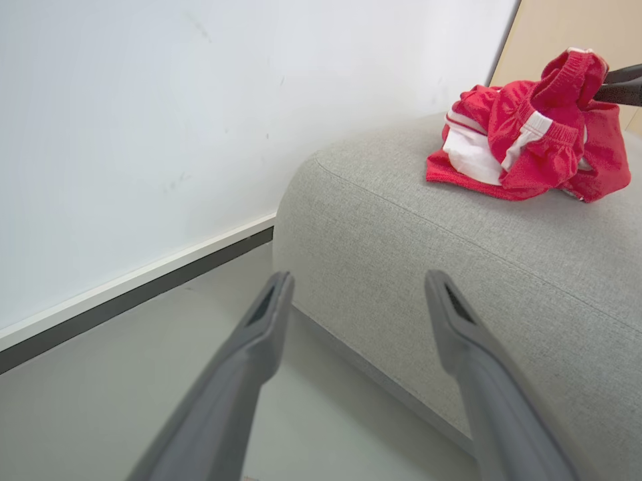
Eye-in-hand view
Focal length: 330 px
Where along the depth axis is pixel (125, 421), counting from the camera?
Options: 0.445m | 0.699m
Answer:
0.445m
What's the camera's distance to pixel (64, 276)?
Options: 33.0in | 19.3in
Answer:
19.3in
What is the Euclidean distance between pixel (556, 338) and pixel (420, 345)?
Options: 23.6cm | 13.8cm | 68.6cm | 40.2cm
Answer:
13.8cm
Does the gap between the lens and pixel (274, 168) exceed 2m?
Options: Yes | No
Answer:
No
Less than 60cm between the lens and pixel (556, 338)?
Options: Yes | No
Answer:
Yes
